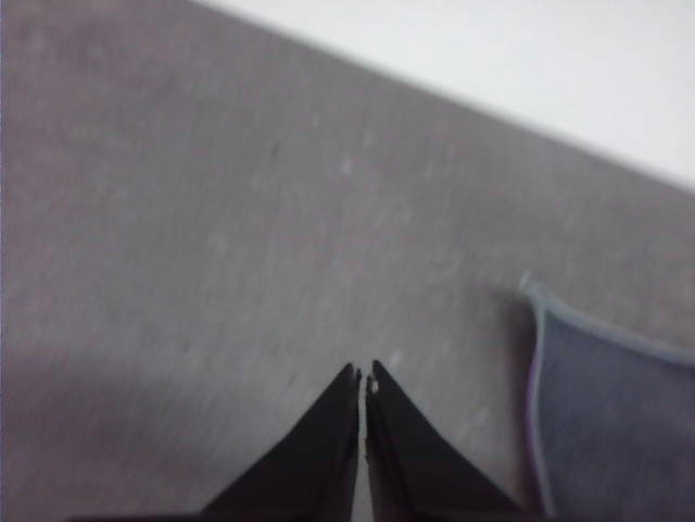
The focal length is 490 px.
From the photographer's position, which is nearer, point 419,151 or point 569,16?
point 419,151

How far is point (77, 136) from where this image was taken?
1.406 ft

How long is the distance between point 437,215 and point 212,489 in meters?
0.35

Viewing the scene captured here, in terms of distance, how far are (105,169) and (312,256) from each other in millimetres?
186

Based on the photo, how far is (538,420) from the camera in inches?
15.50

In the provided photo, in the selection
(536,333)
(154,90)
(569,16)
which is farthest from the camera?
(569,16)

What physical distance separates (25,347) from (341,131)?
391 millimetres

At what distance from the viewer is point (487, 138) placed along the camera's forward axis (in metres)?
0.70

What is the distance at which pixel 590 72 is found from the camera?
709 mm

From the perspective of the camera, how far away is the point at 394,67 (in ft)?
2.39

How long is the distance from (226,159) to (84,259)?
17.1 cm

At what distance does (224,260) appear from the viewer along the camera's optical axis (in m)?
0.39

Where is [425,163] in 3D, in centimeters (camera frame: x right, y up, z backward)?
(7.7, 11.7, -59.6)

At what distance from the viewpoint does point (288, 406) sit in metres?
0.33

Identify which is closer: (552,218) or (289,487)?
(289,487)

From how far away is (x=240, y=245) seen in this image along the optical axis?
41.0 centimetres

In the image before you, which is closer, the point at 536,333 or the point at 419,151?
the point at 536,333

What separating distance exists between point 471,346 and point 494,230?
176mm

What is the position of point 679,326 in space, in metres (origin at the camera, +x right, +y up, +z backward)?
(0.350, -0.073, -0.546)

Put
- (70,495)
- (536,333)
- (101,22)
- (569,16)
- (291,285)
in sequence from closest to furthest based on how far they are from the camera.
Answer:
1. (70,495)
2. (291,285)
3. (536,333)
4. (101,22)
5. (569,16)

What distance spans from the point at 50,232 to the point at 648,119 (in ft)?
2.59

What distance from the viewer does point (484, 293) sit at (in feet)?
1.56

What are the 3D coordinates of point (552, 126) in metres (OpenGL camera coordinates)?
(0.297, 0.208, -0.771)
